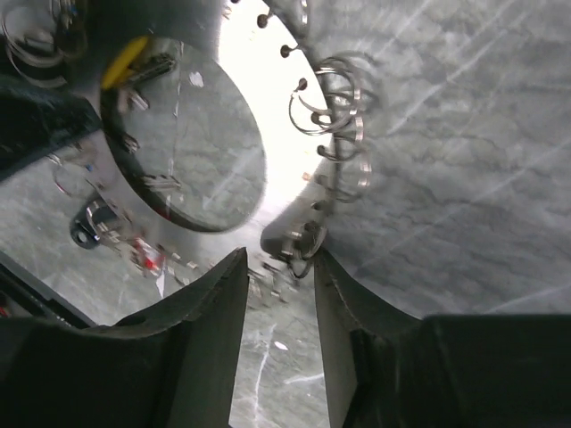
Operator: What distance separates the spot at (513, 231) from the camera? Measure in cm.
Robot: 10.9 centimetres
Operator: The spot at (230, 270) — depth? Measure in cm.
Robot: 11.5 centimetres
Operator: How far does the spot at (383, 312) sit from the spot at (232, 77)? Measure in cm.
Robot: 9.8 centimetres
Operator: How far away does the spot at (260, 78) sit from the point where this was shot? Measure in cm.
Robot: 12.3 centimetres
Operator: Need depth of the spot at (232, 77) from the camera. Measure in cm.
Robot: 12.9 centimetres
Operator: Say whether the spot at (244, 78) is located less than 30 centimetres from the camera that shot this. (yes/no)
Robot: yes
